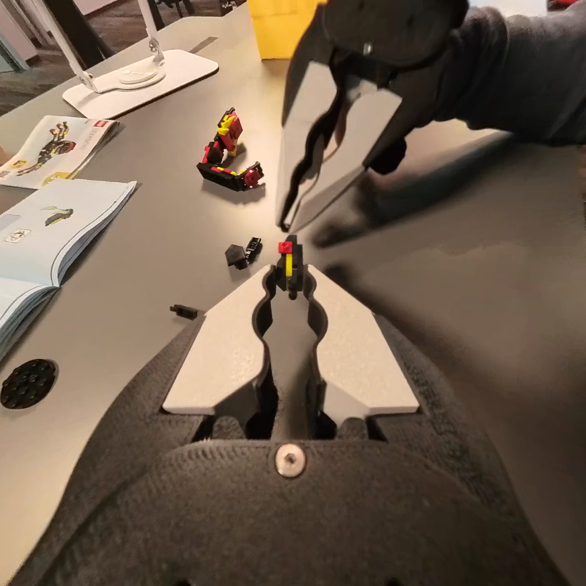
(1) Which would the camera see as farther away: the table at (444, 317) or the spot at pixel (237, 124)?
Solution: spot at pixel (237, 124)
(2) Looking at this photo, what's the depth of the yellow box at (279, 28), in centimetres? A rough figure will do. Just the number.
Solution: 38
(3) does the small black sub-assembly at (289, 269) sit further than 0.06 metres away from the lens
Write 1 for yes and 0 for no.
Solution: 1
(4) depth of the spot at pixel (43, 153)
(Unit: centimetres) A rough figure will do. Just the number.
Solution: 31
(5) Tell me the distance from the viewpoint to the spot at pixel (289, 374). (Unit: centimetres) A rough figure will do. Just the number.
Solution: 16
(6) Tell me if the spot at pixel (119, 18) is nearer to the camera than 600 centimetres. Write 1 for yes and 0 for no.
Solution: 1
